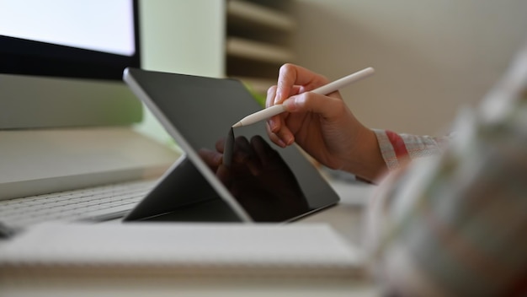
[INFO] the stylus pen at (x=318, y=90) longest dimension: 15.5 centimeters.
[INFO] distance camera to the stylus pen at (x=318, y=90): 47.5 centimeters.
